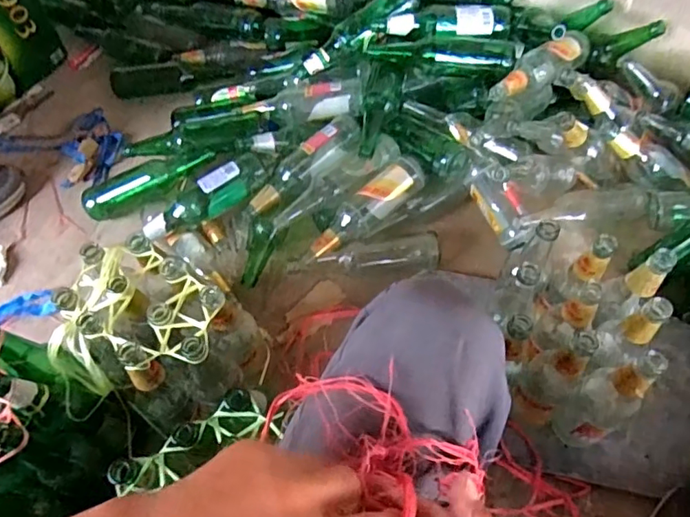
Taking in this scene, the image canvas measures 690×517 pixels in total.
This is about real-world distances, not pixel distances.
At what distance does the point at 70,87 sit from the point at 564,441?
120.3 centimetres

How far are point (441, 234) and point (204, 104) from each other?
0.55 metres

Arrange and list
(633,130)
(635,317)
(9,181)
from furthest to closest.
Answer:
(9,181), (633,130), (635,317)

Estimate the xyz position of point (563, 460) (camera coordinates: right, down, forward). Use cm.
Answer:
(31.5, 29.3, 77.6)

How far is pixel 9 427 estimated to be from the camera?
0.58 metres

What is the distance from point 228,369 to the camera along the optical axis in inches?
27.04

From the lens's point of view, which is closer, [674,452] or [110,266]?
[110,266]

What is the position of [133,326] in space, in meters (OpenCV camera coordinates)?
(-0.294, 0.095, 0.756)

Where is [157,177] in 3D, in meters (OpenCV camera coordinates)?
(-0.338, -0.147, 0.978)

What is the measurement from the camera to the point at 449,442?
383 millimetres

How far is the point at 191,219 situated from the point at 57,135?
0.43 meters

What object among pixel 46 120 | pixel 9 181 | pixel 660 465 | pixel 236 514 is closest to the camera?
pixel 236 514

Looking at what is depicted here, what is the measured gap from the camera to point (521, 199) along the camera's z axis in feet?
3.01

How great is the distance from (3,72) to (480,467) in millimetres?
1236

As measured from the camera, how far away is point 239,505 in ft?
0.92

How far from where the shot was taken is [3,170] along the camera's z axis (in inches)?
41.32

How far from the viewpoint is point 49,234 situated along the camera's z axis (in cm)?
101.4

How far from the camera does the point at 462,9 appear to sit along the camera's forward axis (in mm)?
957

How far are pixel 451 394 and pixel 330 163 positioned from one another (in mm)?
639

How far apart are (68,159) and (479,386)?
972 mm

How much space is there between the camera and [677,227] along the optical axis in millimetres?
876

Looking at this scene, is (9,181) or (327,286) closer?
(327,286)
